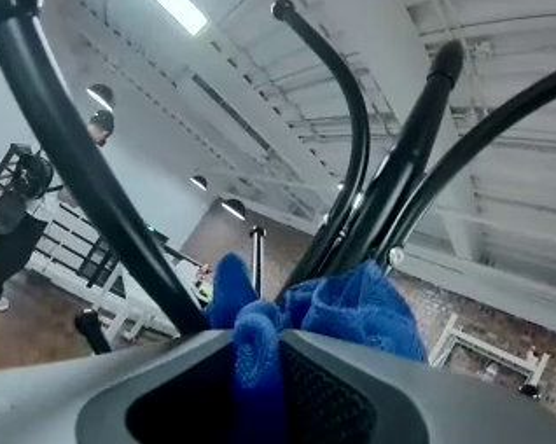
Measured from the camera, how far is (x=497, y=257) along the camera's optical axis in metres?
2.790

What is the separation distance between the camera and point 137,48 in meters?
3.153

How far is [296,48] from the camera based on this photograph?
185.5 centimetres

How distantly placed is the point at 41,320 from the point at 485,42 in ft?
11.602

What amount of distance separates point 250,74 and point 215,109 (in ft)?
2.496

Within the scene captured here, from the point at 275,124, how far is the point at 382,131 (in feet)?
4.272

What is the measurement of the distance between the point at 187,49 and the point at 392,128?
2.126m

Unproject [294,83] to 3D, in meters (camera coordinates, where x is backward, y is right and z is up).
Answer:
(-2.299, 0.171, 1.310)

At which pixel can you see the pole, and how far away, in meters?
[369,203], 0.180 meters

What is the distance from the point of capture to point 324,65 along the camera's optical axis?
188.7cm

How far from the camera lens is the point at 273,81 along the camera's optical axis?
2.439 m

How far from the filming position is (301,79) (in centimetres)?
220.2

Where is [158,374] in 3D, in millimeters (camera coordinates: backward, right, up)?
(-69, -35, -47)

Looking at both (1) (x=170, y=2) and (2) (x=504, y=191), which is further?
(2) (x=504, y=191)

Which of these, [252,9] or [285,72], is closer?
[252,9]

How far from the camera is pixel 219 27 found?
6.673ft

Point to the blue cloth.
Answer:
(298, 320)

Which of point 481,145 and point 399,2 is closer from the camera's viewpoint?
point 481,145

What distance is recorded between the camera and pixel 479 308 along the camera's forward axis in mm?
2658
